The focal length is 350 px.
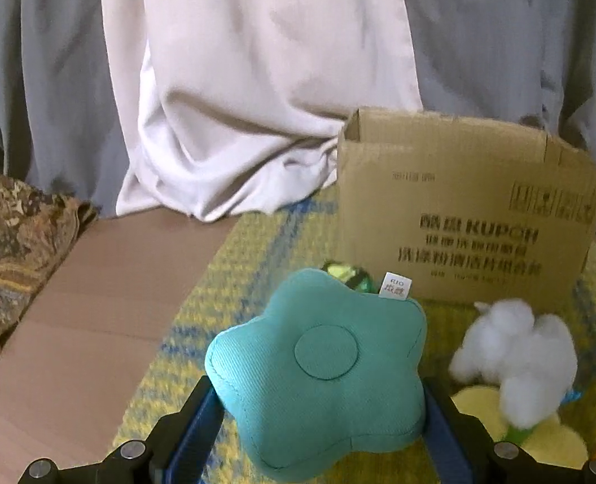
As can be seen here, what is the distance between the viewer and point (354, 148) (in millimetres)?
253

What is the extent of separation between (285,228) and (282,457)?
0.387 m

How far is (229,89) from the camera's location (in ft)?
1.363

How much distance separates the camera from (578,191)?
0.686 ft

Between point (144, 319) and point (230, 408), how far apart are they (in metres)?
0.290

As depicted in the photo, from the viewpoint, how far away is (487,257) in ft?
0.883

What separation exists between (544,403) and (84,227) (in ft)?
2.335

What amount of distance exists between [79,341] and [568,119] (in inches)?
28.85

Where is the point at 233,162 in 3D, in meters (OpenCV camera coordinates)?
(-0.092, -0.116, 0.490)

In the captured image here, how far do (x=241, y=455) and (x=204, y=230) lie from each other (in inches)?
13.64

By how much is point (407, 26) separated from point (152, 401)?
582 millimetres

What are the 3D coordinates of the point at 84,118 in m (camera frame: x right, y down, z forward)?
(-0.427, -0.263, 0.574)

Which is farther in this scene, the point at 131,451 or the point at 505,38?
the point at 505,38

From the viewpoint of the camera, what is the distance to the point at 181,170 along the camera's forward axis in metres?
0.456

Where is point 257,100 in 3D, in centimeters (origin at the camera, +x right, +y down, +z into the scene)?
(-5.6, -19.3, 44.3)

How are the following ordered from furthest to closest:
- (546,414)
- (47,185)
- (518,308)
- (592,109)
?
1. (47,185)
2. (592,109)
3. (518,308)
4. (546,414)

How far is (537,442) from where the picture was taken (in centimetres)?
13.7

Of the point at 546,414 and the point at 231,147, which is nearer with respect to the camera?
the point at 546,414

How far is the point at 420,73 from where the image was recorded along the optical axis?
0.484 m

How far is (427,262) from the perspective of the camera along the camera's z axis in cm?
28.9

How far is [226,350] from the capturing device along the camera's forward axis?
11.0 centimetres

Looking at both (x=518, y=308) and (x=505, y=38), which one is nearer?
(x=518, y=308)

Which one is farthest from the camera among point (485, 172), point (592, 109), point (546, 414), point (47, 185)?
point (47, 185)
